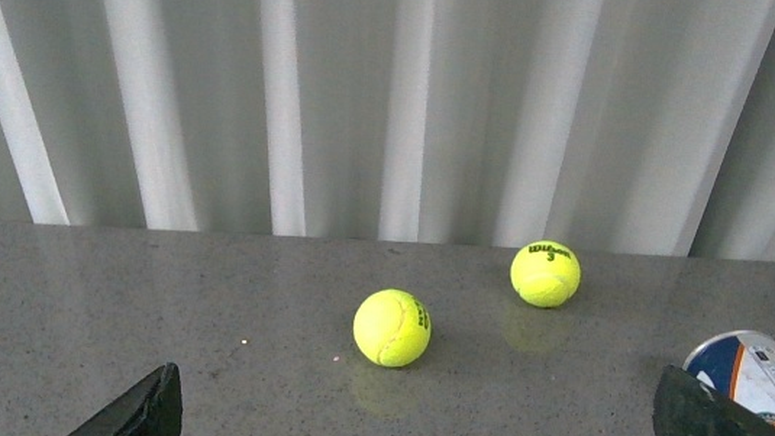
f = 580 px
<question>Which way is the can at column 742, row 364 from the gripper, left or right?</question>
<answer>Right, as far as I can tell.</answer>
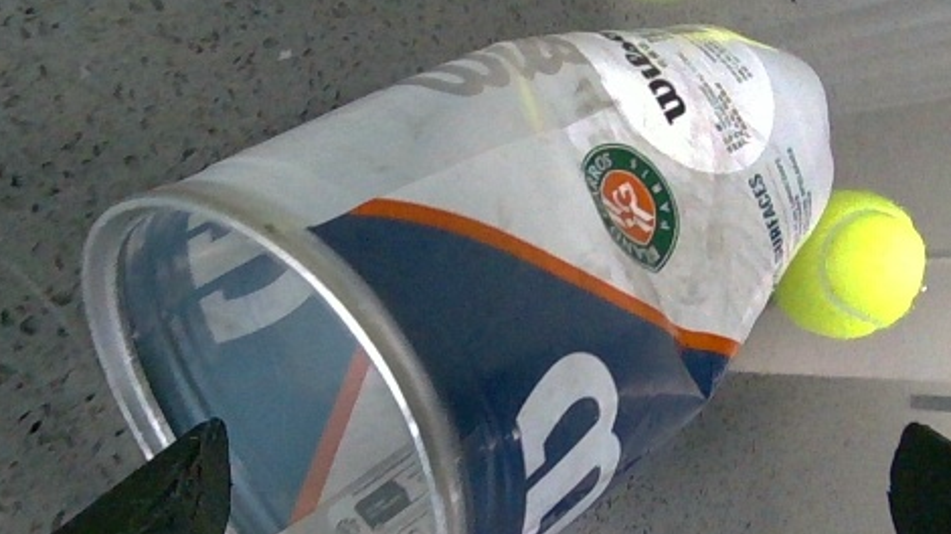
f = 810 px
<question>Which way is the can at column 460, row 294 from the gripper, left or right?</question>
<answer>Left, as far as I can tell.</answer>
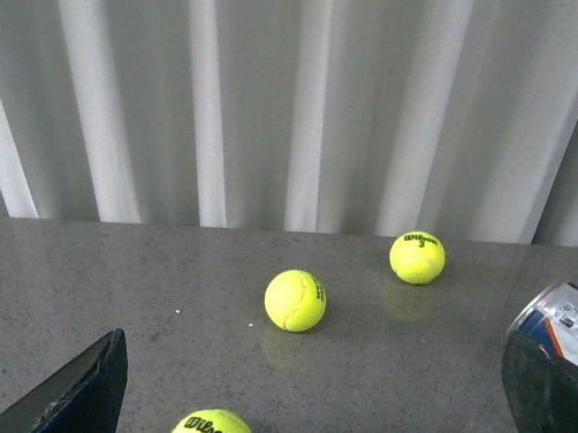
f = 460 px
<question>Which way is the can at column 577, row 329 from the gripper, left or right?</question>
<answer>Right, as far as I can tell.</answer>
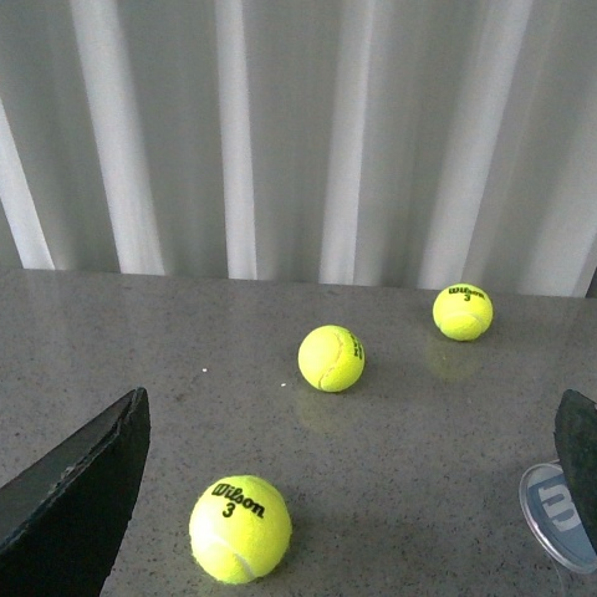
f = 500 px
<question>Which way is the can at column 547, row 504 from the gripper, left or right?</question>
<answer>Right, as far as I can tell.</answer>
